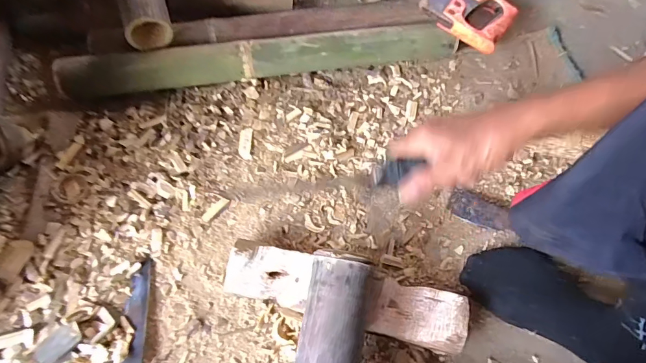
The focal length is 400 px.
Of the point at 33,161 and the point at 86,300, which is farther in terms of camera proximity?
the point at 33,161

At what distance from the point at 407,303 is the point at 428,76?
398 mm

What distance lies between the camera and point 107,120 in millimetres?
640

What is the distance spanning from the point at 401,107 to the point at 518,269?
309 millimetres

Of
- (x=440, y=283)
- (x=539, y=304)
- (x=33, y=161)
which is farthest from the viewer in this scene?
(x=33, y=161)

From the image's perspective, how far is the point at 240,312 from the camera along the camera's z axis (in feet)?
1.728

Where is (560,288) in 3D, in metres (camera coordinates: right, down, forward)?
(0.292, 0.132, 0.489)

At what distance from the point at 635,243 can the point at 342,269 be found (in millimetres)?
265

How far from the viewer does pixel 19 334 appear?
49.4 cm

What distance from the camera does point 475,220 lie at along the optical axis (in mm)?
582

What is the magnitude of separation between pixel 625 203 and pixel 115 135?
0.661 metres

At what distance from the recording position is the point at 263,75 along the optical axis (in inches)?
26.33

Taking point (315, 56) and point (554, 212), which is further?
point (315, 56)

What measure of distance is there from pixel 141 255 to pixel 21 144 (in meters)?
0.261

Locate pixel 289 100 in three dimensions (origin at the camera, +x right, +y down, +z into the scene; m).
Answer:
(-0.056, -0.135, 0.663)

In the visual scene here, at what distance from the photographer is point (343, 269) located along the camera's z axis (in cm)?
43.0

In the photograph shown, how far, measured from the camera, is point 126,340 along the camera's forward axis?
19.50 inches

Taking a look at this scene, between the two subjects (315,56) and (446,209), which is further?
(315,56)

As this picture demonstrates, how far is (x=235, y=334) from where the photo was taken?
0.514 meters

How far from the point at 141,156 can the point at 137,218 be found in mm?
103

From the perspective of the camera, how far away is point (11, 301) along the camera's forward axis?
0.512 m

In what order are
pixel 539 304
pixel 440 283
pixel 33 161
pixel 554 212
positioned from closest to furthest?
pixel 554 212, pixel 539 304, pixel 440 283, pixel 33 161

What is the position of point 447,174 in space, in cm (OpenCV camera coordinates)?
(12.1, -0.7, 38.7)
